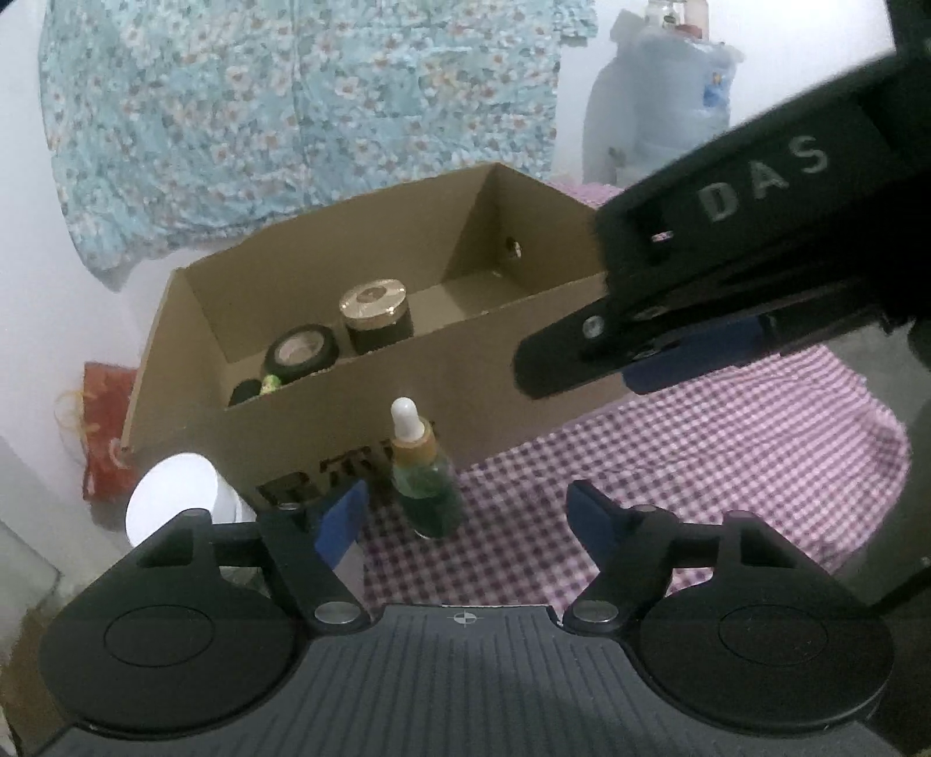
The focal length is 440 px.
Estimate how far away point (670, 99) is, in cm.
77.3
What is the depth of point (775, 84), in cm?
90.9
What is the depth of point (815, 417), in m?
0.24
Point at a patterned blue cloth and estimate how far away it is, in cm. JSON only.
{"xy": [195, 121], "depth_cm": 65.1}
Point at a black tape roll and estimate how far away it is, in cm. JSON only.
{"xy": [302, 350], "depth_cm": 34.6}
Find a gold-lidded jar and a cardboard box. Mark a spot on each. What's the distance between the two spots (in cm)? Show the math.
Gold-lidded jar: at (373, 308), depth ≈ 31.0 cm
Cardboard box: at (493, 253), depth ≈ 39.9 cm
Gap across the image ≈ 11.5 cm
Depth gap = 39.9 − 31.0 = 8.9 cm
Straight-line distance = √(gap across the image² + depth gap²) = √(11.5² + 8.9²) = 14.5 cm
